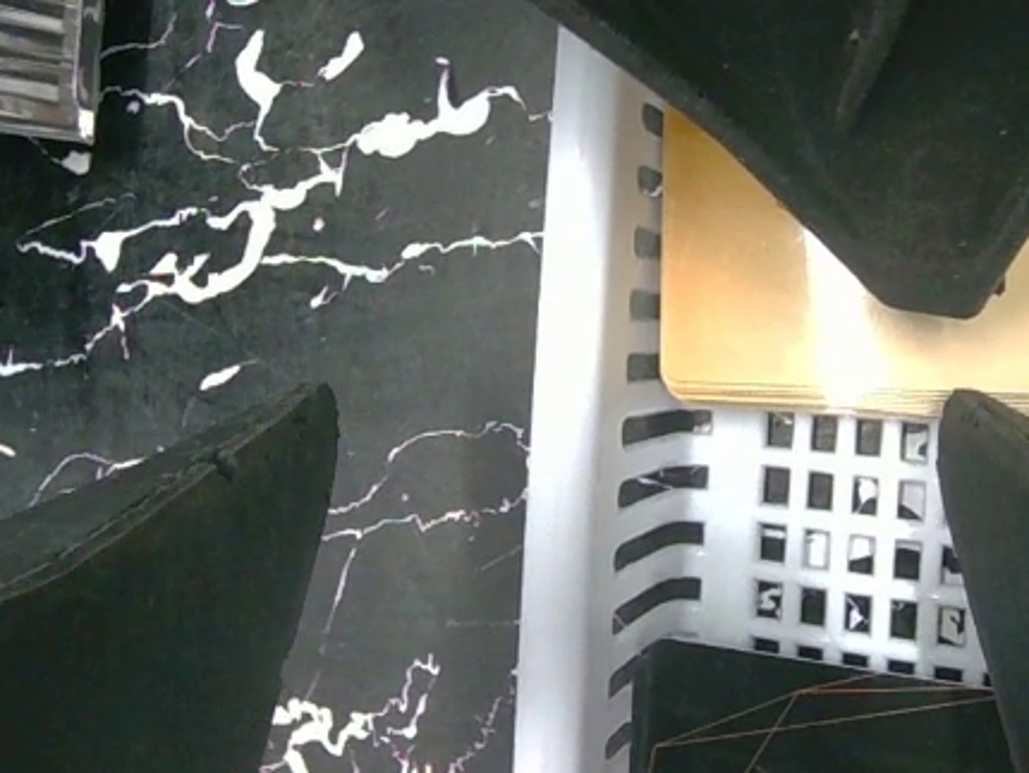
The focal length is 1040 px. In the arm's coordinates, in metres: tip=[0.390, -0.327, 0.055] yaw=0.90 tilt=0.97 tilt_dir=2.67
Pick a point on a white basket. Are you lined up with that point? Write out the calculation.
White basket: pixel (728, 530)
Where the gripper would land, going straight down: (632, 412)
Gap right in the image ~ 0.008 m
Gap up in the image ~ -0.021 m
Image right, in the arm's axes = (cos(yaw), sin(yaw)) = (cos(0.90), sin(0.90)) = (0.622, 0.783)
Image up, in the arm's axes = (-sin(yaw), cos(yaw)) = (-0.783, 0.622)
Move = gap right * image right + gap up * image up = 0.008 * (0.622, 0.783) + (-0.021) * (-0.783, 0.622) = (0.021, -0.007) m
New position = tip + move = (0.390, -0.327) + (0.021, -0.007) = (0.411, -0.334) m
Length of the move = sqrt(0.021**2 + (-0.007)**2) = 0.022 m
Lined up (within 0.02 m)? 0.022 >= 0.02, so no
